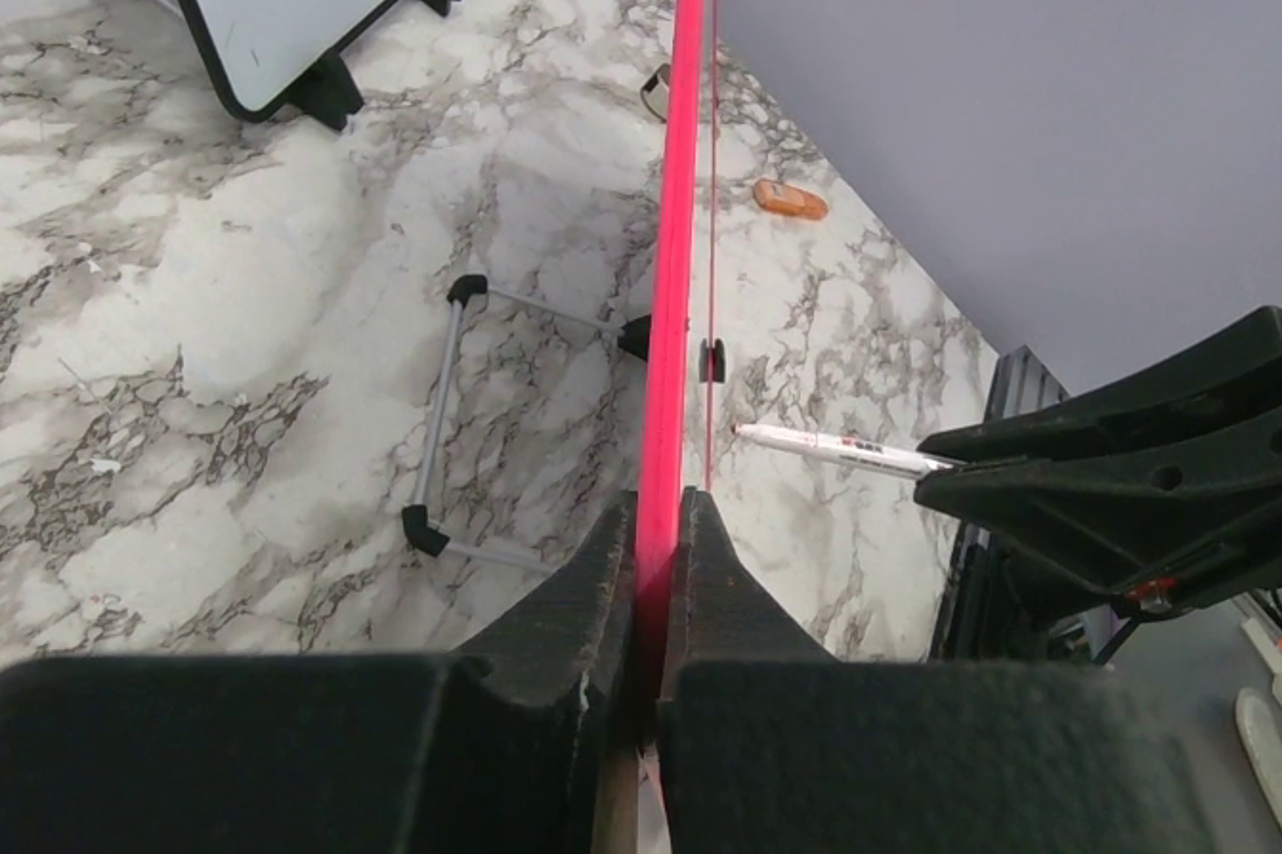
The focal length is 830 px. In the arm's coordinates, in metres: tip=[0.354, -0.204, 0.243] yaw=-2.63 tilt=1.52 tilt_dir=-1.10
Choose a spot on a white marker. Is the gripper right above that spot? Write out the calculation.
White marker: at (845, 451)
Spot straight below the gripper: (309, 763)
Gap right in the image ≈ 0.115 m
Gap up in the image ≈ 0.089 m
Image right, in the arm's axes = (cos(yaw), sin(yaw)) = (cos(-2.63), sin(-2.63)) = (-0.872, -0.490)
Image up, in the arm's axes = (-sin(yaw), cos(yaw)) = (0.490, -0.872)
Move = gap right × image right + gap up × image up = 0.115 × (-0.872, -0.490) + 0.089 × (0.490, -0.872) = (-0.057, -0.134) m
Goal = tip + move = (0.354, -0.204) + (-0.057, -0.134) = (0.297, -0.338) m
Distance to move = √((-0.057)² + (-0.134)²) = 0.146 m
Lined up (within 0.02 m)? 0.146 ≥ 0.02, so no
